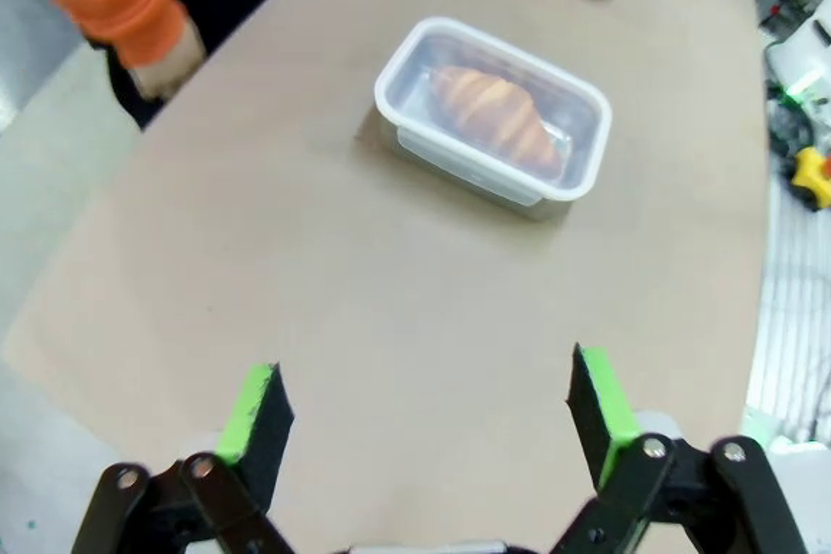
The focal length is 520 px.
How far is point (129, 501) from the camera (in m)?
0.08
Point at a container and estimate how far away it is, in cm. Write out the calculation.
Pixel: (572, 110)
Edge pixels: (386, 66), (598, 169)
Apparent span = sqrt((598 - 386)^2 + (169 - 66)^2) = 236 px
Actual span: about 20.1 cm
Depth = focal length * actual span / apparent span = 520 * 20.1 / 236 = 44.3 cm
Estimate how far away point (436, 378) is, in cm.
37.2
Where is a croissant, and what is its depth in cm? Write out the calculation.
Pixel: (485, 107)
Edge pixels: (433, 84), (553, 144)
Apparent span = sqrt((553 - 433)^2 + (144 - 84)^2) = 134 px
Actual span: about 12.7 cm
Depth = focal length * actual span / apparent span = 520 * 12.7 / 134 = 49.3 cm
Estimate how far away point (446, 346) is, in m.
0.38
